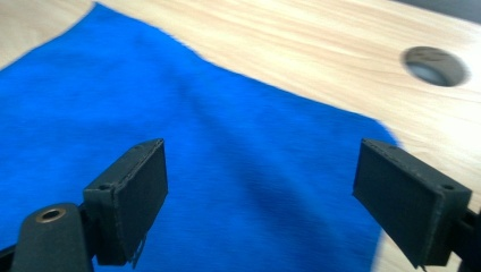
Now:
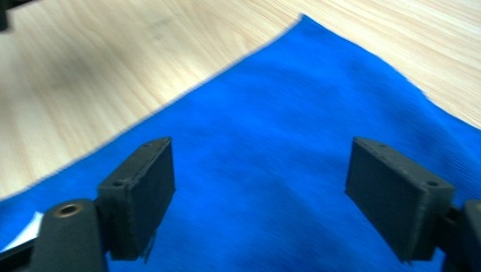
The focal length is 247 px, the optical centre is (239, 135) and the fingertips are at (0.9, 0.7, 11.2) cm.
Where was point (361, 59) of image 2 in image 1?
[146, 34]
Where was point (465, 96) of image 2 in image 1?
[235, 50]
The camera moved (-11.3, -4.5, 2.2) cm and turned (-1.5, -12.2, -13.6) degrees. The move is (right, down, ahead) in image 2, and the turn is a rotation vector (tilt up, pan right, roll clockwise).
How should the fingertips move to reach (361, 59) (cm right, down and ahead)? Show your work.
Same point in image 1: (146, 34)
Lens distortion: small
With the camera's turn undone = (146, 34) rotated by (1.5, 12.2, 13.6) degrees = (227, 19)
Parallax in x = 227 - 361 = -134 px
Pixels from centre = 227 - 239 = -12 px
Depth = (focal length · move right - pixels from centre · move ahead) / parallax = (247 · (-11.3) - (-12) · 2.2) / (-134) = (-2791.1 - (-26.4)) / (-134) = -2764.7 / (-134) = 20.6 cm
Right of the camera = (x - centre x) · depth / focal length = (361 - 239) · 20.6 / 247 = 10.2 cm
Down from the camera = (y - centre y) · depth / focal length = (59 - 135) · 20.6 / 247 = -6.3 cm
Offset = (right, down, depth) - fingertips = (10.2, -6.3, 20.6) - (0.9, 0.7, 11.2) = (9.3, -7.0, 9.4) cm
Is that point where the fingertips would close? no
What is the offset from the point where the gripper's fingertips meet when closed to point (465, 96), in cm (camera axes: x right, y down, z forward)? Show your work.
Same point in image 1: (235, 50)
Lens distortion: small
With the camera's turn undone = (235, 50) rotated by (1.5, 12.2, 13.6) degrees = (310, 48)
Parallax in x = 310 - 465 = -155 px
Pixels from centre = 310 - 239 = 71 px
Depth = (focal length · move right - pixels from centre · move ahead) / parallax = (247 · (-11.3) - 71 · 2.2) / (-155) = (-2791.1 - 156.2) / (-155) = -2947.3 / (-155) = 19.0 cm
Right of the camera = (x - centre x) · depth / focal length = (465 - 239) · 19.0 / 247 = 17.4 cm
Down from the camera = (y - centre y) · depth / focal length = (96 - 135) · 19.0 / 247 = -3.0 cm
Offset = (right, down, depth) - fingertips = (17.4, -3.0, 19.0) - (0.9, 0.7, 11.2) = (16.5, -3.7, 7.8) cm
Is that point where the fingertips would close? no
